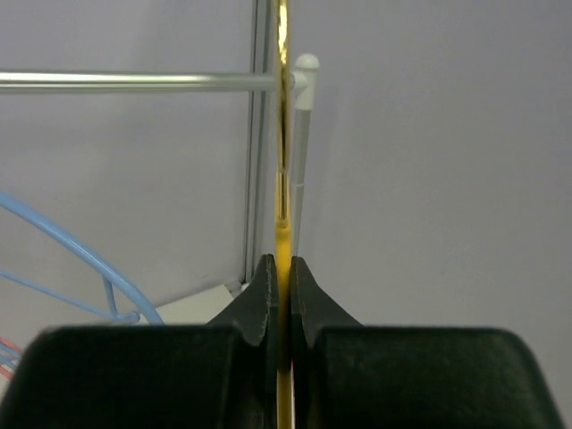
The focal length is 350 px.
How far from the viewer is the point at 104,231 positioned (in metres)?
0.617

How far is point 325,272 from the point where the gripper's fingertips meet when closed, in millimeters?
492

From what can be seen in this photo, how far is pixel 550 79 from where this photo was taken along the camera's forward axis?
32.5 cm

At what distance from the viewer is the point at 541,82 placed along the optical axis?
0.330m

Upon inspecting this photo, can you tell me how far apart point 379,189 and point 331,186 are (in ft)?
0.299

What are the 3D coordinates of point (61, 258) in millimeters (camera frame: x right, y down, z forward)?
(-394, 70, 597)

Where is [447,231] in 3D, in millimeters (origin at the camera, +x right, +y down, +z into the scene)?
(197, 17, 435)

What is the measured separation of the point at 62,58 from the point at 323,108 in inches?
14.32

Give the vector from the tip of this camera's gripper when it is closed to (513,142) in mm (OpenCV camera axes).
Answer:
(234, -98, 210)

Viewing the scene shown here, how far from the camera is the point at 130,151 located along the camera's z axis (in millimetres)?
573

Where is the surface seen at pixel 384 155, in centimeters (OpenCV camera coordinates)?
(12.8, -8.4, 47.1)

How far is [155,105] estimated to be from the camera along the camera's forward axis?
0.560 metres

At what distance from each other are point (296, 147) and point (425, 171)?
16.9 cm

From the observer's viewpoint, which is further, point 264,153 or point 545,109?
point 264,153

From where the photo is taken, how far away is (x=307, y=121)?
1.490 ft

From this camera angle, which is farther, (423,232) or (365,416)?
(423,232)

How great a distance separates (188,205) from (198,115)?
17.8 cm

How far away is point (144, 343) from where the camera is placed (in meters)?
0.033

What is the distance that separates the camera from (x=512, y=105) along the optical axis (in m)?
0.351

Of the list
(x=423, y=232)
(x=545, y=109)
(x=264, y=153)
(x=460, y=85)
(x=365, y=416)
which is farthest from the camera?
(x=264, y=153)

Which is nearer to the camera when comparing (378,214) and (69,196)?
(378,214)

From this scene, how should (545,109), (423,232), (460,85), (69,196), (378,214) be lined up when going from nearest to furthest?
1. (545,109)
2. (460,85)
3. (423,232)
4. (378,214)
5. (69,196)

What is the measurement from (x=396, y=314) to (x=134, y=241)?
48.7 cm

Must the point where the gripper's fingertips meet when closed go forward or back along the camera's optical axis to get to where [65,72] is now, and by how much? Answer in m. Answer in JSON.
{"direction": "forward", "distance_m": 0.149}

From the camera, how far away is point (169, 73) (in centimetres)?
34.5

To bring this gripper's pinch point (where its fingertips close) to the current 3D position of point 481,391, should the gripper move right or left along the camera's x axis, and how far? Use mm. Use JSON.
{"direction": "right", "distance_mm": 18}

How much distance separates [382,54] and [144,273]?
591 mm
